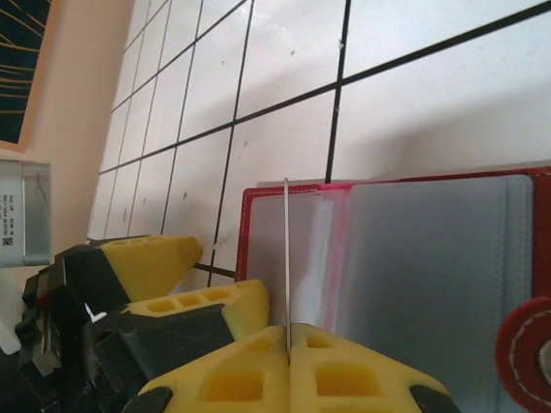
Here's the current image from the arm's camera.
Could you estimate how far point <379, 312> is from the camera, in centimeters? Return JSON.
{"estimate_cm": 13.4}

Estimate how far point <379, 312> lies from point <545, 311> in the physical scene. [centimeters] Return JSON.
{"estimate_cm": 5.1}

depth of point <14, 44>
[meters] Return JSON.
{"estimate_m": 0.588}

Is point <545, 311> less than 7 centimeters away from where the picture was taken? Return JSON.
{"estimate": false}

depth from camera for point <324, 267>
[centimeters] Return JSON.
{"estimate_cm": 16.2}

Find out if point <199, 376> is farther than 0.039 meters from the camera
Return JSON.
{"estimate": true}

